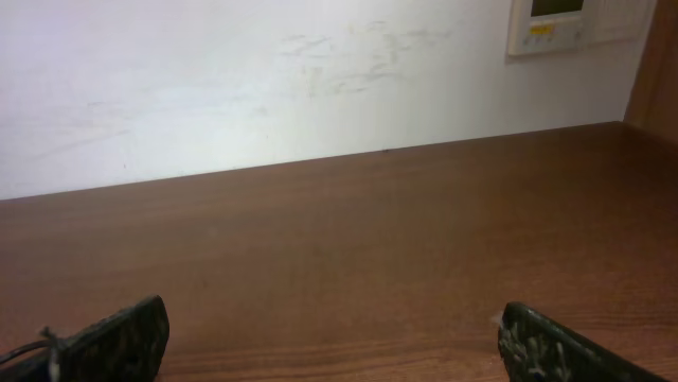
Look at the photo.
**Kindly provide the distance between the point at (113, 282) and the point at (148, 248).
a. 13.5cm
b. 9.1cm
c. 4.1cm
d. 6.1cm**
d

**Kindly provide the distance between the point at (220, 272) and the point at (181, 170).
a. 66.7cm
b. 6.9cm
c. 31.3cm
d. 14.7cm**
c

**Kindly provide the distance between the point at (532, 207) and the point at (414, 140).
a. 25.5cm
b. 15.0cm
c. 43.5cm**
a

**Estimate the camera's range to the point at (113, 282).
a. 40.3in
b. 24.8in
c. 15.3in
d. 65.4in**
c

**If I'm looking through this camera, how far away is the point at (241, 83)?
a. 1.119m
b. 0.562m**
b

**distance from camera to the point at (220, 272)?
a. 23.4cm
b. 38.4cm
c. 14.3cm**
b

